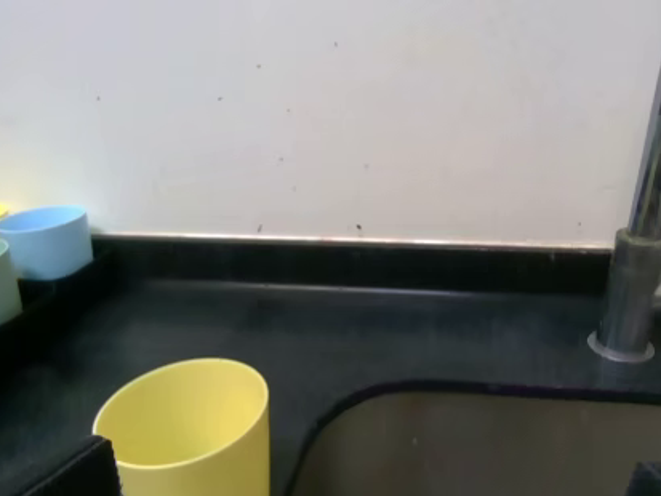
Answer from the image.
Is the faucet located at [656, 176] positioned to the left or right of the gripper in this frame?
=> right
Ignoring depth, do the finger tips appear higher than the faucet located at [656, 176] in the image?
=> no
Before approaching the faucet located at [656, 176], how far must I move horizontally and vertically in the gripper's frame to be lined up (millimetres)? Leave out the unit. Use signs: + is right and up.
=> [191, -26]
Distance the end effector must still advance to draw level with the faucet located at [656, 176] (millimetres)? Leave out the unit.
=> 284
